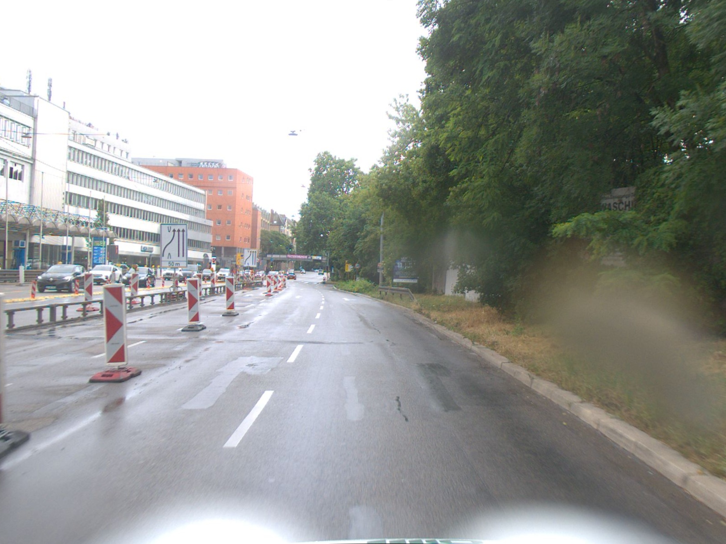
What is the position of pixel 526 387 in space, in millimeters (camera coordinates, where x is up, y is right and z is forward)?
(-1501, 2218, 9882)

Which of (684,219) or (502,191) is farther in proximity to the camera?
(502,191)

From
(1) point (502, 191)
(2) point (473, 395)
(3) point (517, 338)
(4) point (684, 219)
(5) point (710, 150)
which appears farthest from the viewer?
(1) point (502, 191)

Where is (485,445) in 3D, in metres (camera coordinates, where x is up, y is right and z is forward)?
(-1.54, 1.13, 6.75)

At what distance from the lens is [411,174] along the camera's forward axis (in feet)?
94.0

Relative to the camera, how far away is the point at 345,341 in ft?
53.6

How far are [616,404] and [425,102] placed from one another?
11.4 metres

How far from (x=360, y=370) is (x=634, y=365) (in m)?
4.12

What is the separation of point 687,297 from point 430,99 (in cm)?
811

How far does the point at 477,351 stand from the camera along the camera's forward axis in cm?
1454

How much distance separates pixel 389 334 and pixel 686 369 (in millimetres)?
9908

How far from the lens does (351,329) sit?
19.6 meters

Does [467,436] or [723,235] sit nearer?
[467,436]

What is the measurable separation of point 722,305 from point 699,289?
468 mm

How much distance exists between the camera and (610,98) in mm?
14236

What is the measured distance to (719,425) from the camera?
6.31 m

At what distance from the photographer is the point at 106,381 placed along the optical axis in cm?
991

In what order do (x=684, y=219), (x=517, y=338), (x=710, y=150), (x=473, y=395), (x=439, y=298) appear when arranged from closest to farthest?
(x=473, y=395), (x=710, y=150), (x=684, y=219), (x=517, y=338), (x=439, y=298)

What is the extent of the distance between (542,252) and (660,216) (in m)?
5.48

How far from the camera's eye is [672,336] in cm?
1169

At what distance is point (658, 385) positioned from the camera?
25.8 ft

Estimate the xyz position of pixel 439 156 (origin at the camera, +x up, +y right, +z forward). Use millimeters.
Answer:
(3426, 2376, 22748)
